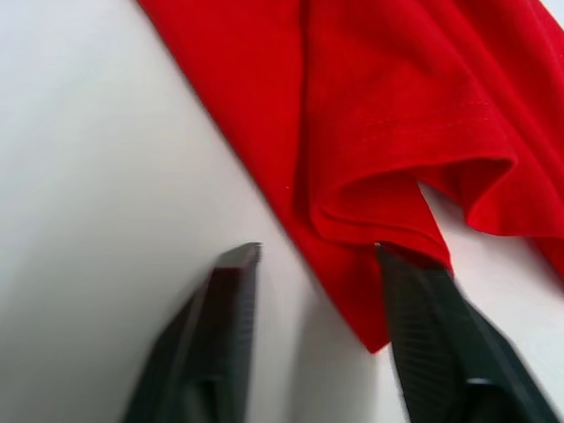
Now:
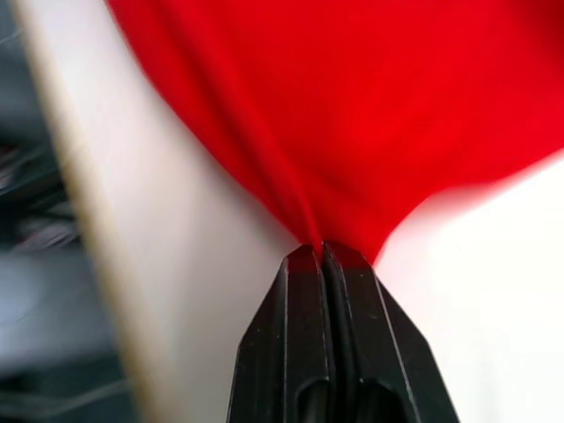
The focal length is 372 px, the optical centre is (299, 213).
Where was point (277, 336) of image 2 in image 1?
on the gripper
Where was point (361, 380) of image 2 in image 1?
on the gripper
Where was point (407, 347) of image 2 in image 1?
on the gripper
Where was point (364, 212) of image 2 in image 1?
moved
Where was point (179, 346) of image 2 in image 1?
out of view
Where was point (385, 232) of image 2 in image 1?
moved
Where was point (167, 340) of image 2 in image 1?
out of view
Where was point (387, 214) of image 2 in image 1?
moved
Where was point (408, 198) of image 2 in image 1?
moved
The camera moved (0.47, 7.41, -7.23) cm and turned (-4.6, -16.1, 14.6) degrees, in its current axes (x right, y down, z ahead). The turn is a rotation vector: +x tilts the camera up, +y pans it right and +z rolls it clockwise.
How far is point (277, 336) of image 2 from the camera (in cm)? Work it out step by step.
Same point in image 1: it moves with the camera, so can't triangulate
Depth by eye ~ 6.2 cm
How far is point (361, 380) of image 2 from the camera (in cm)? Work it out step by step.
Same point in image 1: it moves with the camera, so can't triangulate
Depth by eye ~ 5.6 cm
